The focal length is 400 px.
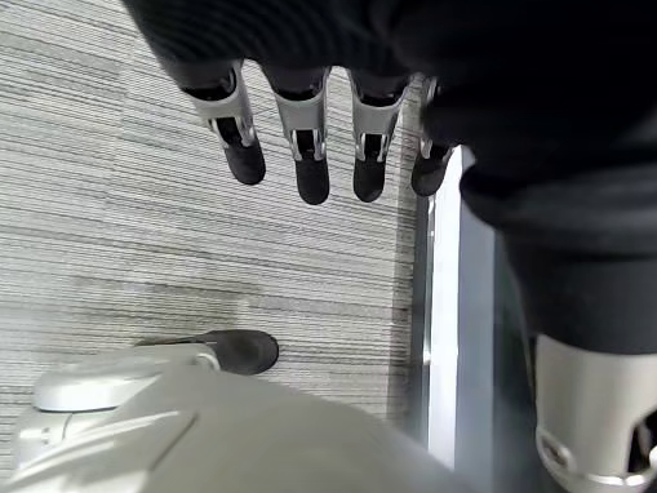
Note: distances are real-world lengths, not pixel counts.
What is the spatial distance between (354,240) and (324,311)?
122 millimetres

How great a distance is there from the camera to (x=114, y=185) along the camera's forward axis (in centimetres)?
58.4

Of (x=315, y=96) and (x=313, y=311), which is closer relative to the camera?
(x=315, y=96)

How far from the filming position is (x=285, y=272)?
0.613m

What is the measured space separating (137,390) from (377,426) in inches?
6.96

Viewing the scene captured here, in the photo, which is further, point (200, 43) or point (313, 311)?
point (313, 311)

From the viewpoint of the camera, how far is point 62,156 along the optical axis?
57.6cm

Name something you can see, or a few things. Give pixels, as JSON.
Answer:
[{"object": "grey floor", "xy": [103, 189]}]

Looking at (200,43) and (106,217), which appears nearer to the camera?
(200,43)

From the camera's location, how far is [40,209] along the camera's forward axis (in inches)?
22.14

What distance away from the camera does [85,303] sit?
559 millimetres

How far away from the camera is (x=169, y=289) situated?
57.8cm

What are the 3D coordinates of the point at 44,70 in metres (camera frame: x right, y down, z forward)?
(-0.371, -0.231, 0.586)

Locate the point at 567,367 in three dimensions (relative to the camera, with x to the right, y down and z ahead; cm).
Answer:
(4.1, 2.1, 6.5)

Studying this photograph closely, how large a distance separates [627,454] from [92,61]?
0.713 meters

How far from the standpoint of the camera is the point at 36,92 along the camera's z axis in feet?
1.903

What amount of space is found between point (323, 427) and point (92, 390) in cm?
18.9

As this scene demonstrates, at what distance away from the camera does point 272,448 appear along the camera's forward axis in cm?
10.2
